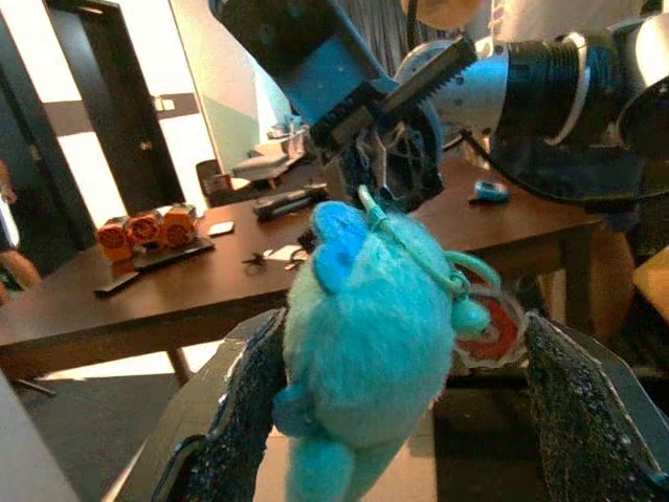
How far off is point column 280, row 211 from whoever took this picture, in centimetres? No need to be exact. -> 96 cm
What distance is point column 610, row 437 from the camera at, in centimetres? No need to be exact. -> 7 cm
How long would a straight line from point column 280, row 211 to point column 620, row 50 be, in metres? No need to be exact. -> 0.77 m
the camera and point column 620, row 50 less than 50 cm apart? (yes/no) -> Yes
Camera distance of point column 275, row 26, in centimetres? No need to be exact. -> 18 cm
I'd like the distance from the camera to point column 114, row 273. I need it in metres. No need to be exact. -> 0.87 m
